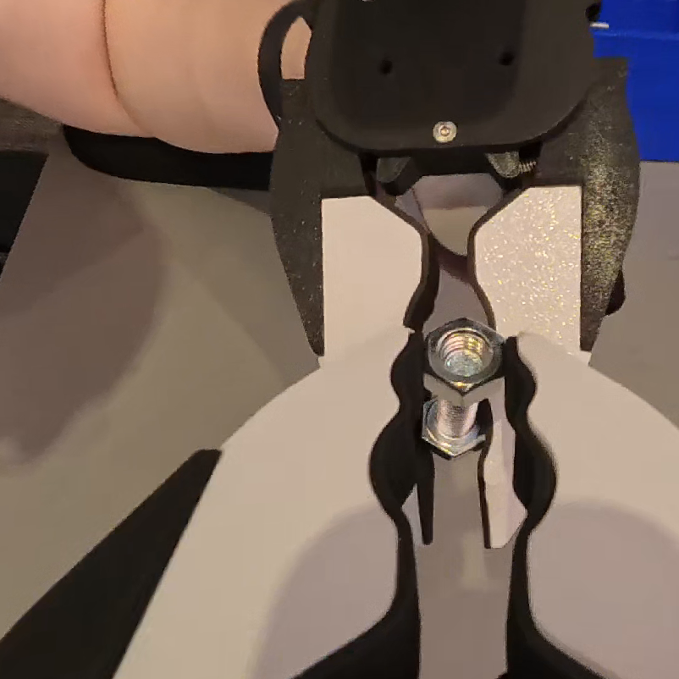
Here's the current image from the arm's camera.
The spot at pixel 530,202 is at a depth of 16.5 cm.
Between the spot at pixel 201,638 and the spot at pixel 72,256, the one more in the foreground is the spot at pixel 201,638.
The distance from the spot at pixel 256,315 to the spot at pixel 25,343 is 12.1 cm.
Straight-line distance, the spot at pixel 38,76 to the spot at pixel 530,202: 32.0 cm.
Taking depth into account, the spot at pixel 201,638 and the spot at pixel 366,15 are 15.7 cm apart.
